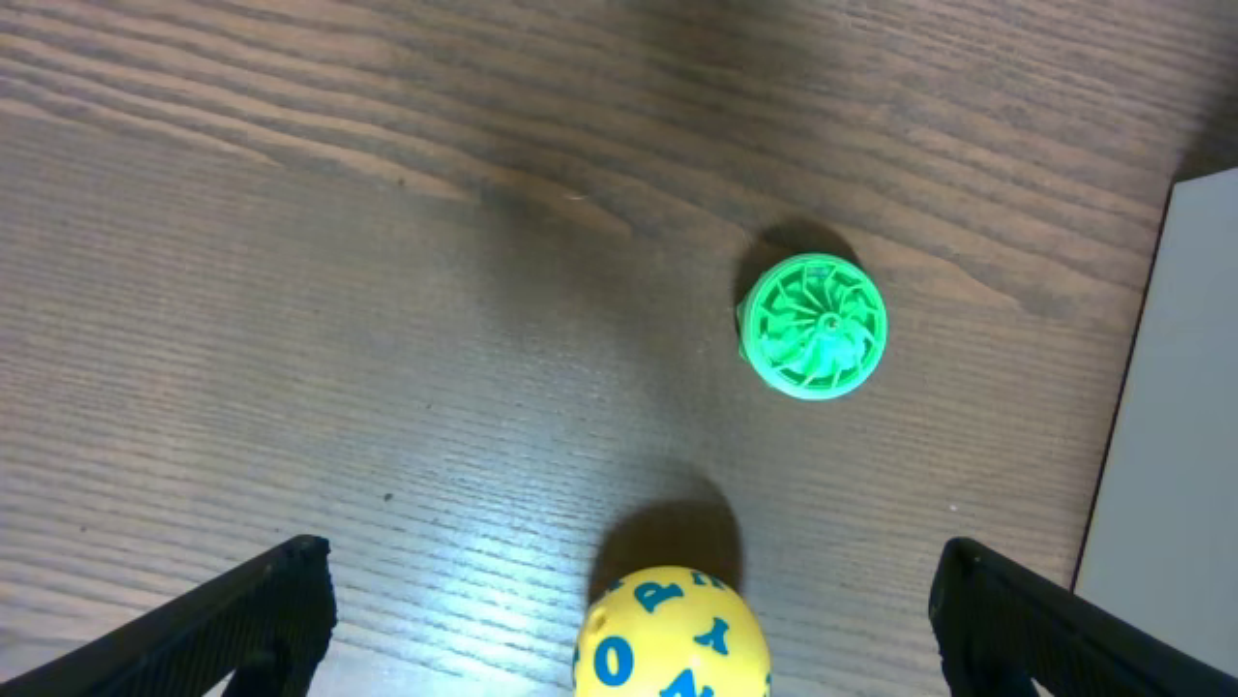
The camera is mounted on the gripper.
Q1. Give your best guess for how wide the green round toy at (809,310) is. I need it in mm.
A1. I'd estimate 52 mm.

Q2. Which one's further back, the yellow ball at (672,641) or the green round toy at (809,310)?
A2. It's the green round toy.

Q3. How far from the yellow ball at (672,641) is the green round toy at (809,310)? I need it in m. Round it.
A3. About 0.12 m, straight-line.

